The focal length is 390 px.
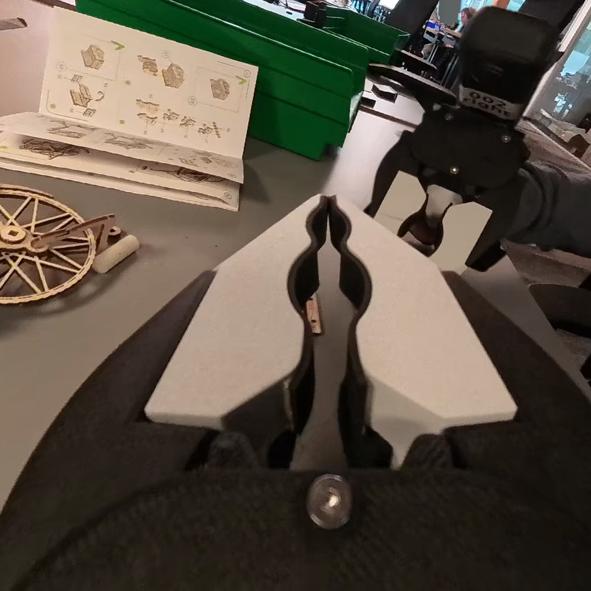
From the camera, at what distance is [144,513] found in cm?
5.6

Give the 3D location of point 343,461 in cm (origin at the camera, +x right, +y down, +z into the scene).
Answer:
(2.2, 6.9, 17.9)

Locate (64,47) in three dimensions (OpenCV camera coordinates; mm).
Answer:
(-186, -203, 305)

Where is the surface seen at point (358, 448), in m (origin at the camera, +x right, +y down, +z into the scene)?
(0.030, 0.066, 0.185)

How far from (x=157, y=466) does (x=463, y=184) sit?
23.4 cm

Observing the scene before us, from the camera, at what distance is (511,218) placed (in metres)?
0.22

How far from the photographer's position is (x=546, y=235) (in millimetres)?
303

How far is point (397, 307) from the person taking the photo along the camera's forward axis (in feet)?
0.28

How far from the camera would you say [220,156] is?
0.33 m

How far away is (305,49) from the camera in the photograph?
19.87 inches

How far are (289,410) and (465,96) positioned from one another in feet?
0.77

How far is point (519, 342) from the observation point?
0.08m

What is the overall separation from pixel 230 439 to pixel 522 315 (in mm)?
298

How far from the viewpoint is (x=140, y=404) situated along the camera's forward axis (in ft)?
0.24

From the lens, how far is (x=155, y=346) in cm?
8.2
